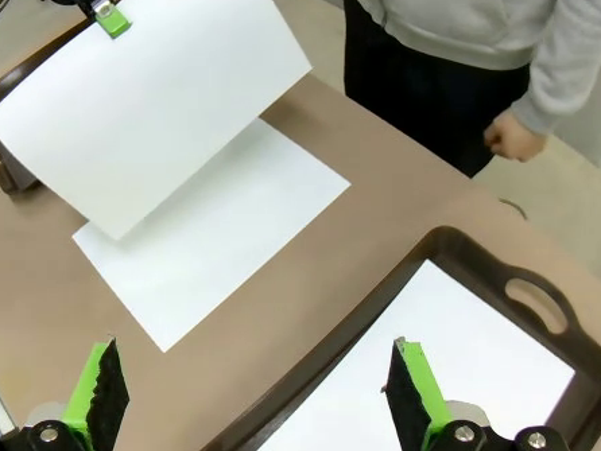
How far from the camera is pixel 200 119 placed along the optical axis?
1.615 feet

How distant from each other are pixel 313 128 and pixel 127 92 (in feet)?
0.887

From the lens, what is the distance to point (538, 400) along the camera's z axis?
0.436 metres

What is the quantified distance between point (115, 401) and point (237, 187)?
48.3cm

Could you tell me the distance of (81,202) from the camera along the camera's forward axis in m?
0.466

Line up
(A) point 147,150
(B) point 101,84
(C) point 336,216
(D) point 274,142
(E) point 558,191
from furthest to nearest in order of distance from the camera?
(E) point 558,191 > (D) point 274,142 > (C) point 336,216 > (A) point 147,150 > (B) point 101,84

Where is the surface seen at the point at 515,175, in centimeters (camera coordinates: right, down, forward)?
(76.3, -17.0, 160.1)

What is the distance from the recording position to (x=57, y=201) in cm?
61.0

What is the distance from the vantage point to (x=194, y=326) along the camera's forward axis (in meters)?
0.513

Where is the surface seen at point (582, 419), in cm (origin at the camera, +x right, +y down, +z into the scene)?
(29.7, 20.1, 41.9)

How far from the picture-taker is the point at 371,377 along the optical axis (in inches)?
18.42

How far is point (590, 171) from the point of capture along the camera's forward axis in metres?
1.588

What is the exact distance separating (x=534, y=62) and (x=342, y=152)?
0.275 meters

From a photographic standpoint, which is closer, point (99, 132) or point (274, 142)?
point (99, 132)

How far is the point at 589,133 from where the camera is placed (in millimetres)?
1671

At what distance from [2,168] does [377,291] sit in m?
0.557

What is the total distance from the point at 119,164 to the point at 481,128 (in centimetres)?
59.2

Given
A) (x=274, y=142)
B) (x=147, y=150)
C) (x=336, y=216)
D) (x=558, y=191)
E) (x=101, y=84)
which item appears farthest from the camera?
(x=558, y=191)

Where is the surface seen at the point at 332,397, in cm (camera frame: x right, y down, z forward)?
(3.3, 17.0, 46.1)

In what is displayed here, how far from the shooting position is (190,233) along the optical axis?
57.0cm

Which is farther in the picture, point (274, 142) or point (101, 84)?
point (274, 142)

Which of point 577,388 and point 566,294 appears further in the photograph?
point 566,294

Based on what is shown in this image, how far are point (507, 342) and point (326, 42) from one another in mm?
1779
